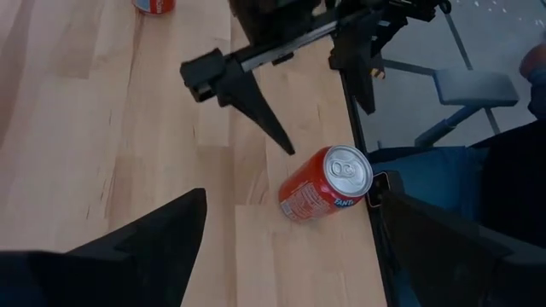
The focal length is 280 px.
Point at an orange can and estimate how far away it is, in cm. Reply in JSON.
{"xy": [328, 184], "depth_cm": 26.1}
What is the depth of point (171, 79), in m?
0.385
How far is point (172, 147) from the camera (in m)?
0.349
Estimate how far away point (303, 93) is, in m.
0.449
